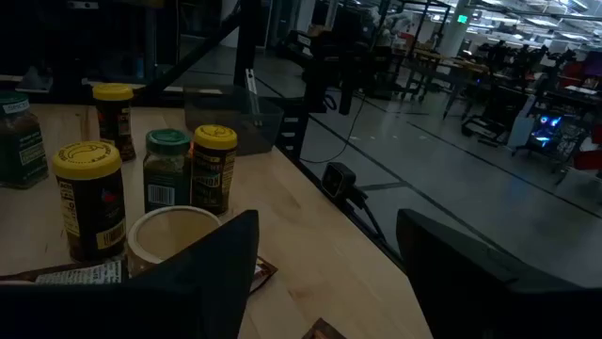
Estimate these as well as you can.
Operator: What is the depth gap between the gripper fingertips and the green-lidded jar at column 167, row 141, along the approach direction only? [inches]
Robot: 8.3 in more.
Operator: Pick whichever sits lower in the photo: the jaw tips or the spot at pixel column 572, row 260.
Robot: In the photo, the spot at pixel column 572, row 260 appears lower than the jaw tips.
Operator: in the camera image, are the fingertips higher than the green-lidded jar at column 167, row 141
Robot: No.
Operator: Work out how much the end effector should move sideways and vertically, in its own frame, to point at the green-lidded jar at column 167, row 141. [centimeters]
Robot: It's 15.2 cm to the left and 2.3 cm down in the gripper's frame.
